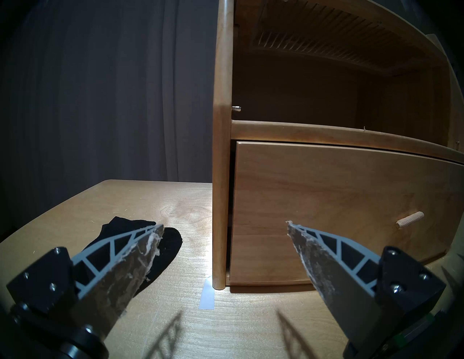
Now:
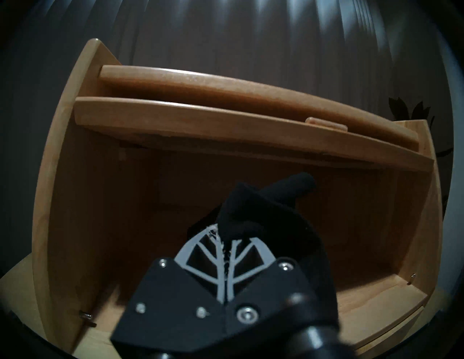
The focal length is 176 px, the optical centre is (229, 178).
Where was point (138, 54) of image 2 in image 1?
[182, 13]
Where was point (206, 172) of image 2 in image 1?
[272, 89]
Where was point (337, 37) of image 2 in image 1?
out of view
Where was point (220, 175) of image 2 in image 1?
[285, 92]
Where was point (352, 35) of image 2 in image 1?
out of view
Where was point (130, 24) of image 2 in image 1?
out of view
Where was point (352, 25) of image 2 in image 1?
out of view
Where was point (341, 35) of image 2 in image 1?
out of view
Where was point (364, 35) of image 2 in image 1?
out of view
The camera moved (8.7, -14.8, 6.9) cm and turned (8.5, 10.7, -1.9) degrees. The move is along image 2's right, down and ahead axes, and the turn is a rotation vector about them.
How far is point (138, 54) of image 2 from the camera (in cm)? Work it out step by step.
Match in image 1: (182, 13)
Lens distortion: too large to triangulate
Depth ≈ 82.4 cm
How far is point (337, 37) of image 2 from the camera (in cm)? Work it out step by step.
Match in image 1: out of view, so can't triangulate
Depth ≈ 105.1 cm
